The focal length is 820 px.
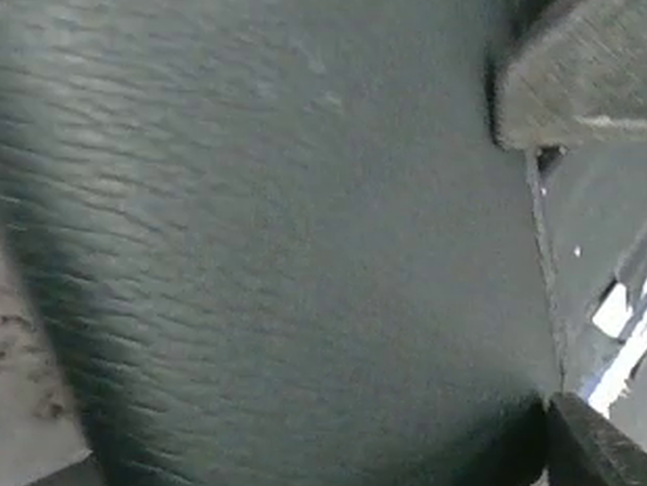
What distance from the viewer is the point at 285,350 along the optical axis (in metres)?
0.091

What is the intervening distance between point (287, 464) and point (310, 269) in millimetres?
22

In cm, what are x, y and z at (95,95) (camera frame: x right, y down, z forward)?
(-1.9, -1.2, 7.4)

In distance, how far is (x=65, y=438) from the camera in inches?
4.46

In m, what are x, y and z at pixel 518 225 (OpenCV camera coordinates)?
(0.030, -0.003, 0.123)

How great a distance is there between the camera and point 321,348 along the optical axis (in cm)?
9.5

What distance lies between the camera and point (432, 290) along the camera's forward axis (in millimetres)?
111

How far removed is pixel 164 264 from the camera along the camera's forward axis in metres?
0.079

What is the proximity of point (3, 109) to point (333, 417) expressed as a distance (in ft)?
0.161

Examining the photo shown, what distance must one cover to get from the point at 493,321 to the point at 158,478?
5.8 centimetres

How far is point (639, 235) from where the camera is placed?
22.1cm

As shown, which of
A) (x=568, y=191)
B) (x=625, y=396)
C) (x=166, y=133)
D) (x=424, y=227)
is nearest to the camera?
(x=166, y=133)

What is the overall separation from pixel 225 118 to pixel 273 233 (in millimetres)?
13

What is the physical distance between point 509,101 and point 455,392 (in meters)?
0.042

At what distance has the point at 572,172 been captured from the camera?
0.197m

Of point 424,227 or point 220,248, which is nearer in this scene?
point 220,248

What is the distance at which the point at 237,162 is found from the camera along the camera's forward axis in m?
0.086

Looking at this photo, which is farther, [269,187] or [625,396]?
[625,396]

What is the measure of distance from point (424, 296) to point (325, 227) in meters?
0.021

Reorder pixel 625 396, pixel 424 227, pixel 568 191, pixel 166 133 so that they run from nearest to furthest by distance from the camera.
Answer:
pixel 166 133
pixel 424 227
pixel 568 191
pixel 625 396

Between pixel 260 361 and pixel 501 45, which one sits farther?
pixel 501 45

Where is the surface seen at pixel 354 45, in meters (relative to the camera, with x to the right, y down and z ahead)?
(0.004, -0.023, 0.099)

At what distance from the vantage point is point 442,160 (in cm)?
11.1
